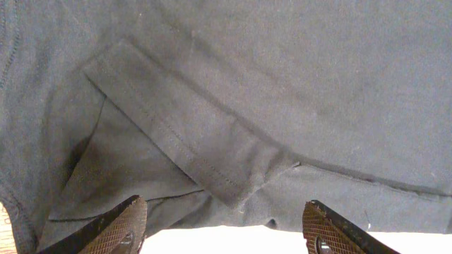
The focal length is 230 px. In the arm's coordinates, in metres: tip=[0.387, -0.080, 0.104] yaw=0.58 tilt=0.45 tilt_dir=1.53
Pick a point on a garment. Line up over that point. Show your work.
Garment: pixel (231, 109)
Going straight down, the gripper lands at: (190, 153)
Error right in the image ≈ 0.036 m
Error up in the image ≈ 0.041 m
Image right, in the arm's axes = (cos(yaw), sin(yaw)) = (cos(0.58), sin(0.58)) = (0.836, 0.548)
Image up, in the arm's axes = (-sin(yaw), cos(yaw)) = (-0.548, 0.836)
Move = error right * image right + error up * image up = 0.036 * (0.836, 0.548) + 0.041 * (-0.548, 0.836) = (0.008, 0.054) m
Target = tip + move = (0.387, -0.080) + (0.008, 0.054) = (0.395, -0.026) m
Distance to move = sqrt(0.008^2 + 0.054^2) = 0.055 m
Lined up before moving (within 0.02 m)? 0.055 >= 0.02, so no
